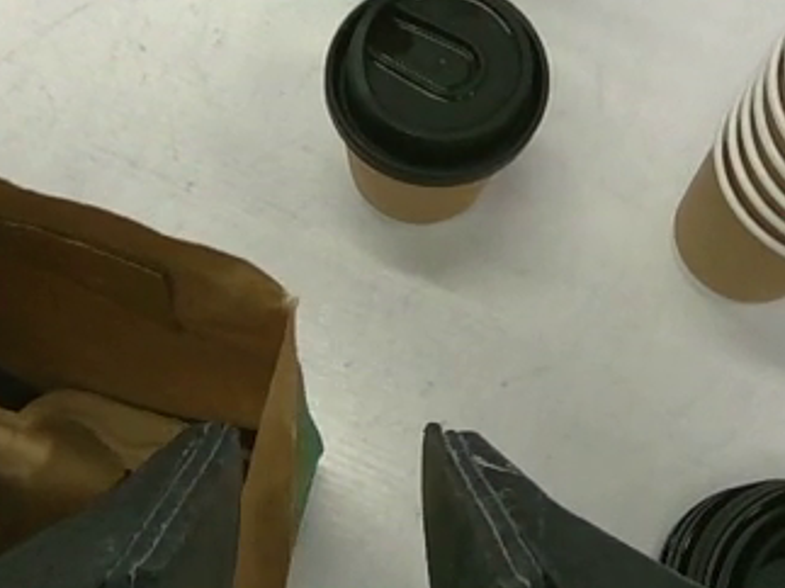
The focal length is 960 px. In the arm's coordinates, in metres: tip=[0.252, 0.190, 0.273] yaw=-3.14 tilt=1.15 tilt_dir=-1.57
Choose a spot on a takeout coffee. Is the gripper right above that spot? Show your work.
Takeout coffee: pixel (433, 91)
Where the gripper would land: (315, 491)
Offset right in the picture: about 0.044 m
Offset up in the picture: about 0.143 m
Picture right, in the arm's axes = (cos(yaw), sin(yaw)) = (cos(-3.14), sin(-3.14)) = (-1.000, -0.002)
Picture up, in the arm's axes = (-sin(yaw), cos(yaw)) = (0.002, -1.000)
Move = offset right * picture right + offset up * picture up = 0.044 * (-1.000, -0.002) + 0.143 * (0.002, -1.000) = (-0.044, -0.143) m
Goal = tip + move = (0.252, 0.190) + (-0.044, -0.143) = (0.208, 0.047) m
Length of the move = sqrt((-0.044)^2 + (-0.143)^2) = 0.150 m
Lined up (within 0.02 m)? 0.150 >= 0.02, so no
